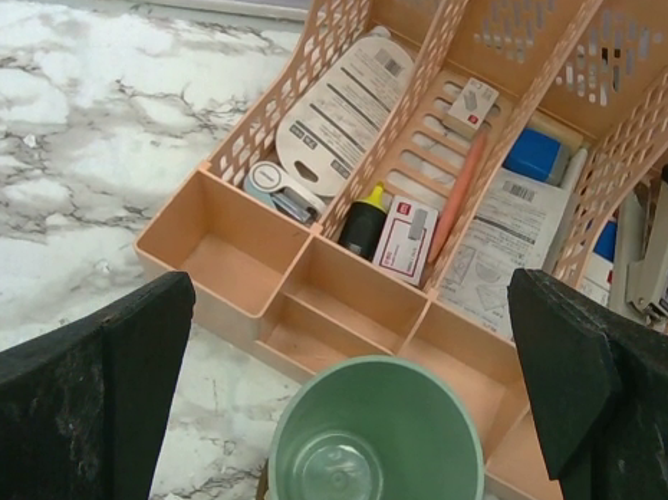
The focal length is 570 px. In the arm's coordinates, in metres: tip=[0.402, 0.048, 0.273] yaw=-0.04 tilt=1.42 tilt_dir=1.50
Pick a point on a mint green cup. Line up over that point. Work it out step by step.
Mint green cup: at (375, 466)
Going straight down, the gripper lands at: (314, 379)
Error right in the image: about 0.050 m
Error up in the image: about -0.019 m
Image right, in the arm's axes = (cos(yaw), sin(yaw)) = (cos(-0.04), sin(-0.04)) = (0.999, -0.040)
Image up, in the arm's axes = (-sin(yaw), cos(yaw)) = (0.040, 0.999)
Move = error right * image right + error up * image up = 0.050 * (0.999, -0.040) + (-0.019) * (0.040, 0.999) = (0.049, -0.021) m
Target = tip + move = (0.402, 0.048) + (0.049, -0.021) = (0.451, 0.027) m
Length of the move = sqrt(0.049^2 + (-0.021)^2) = 0.053 m
Lined up before the move (within 0.02 m)? 0.053 >= 0.02, so no
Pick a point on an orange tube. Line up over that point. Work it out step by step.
Orange tube: at (448, 216)
Going straight down, the gripper lands at: (314, 379)
Error right in the image: about 0.113 m
Error up in the image: about 0.165 m
Image right, in the arm's axes = (cos(yaw), sin(yaw)) = (cos(-0.04), sin(-0.04)) = (0.999, -0.040)
Image up, in the arm's axes = (-sin(yaw), cos(yaw)) = (0.040, 0.999)
Move = error right * image right + error up * image up = 0.113 * (0.999, -0.040) + 0.165 * (0.040, 0.999) = (0.119, 0.160) m
Target = tip + move = (0.402, 0.048) + (0.119, 0.160) = (0.521, 0.208) m
Length of the move = sqrt(0.119^2 + 0.160^2) = 0.199 m
Lined up before the move (within 0.02 m)? 0.199 >= 0.02, so no
